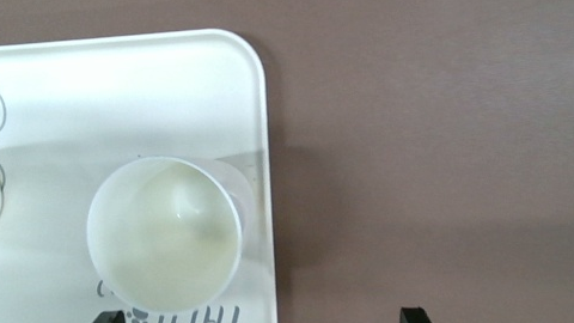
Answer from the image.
Query: To keep a napkin apart from the cup at pixel (169, 218), which side of the photo, left or right, should it be placed on?
Result: Right.
Query: Which image half, right or left, should the arm drop a lid in so it shares a side with the cup at pixel (169, 218)?
Result: Left.
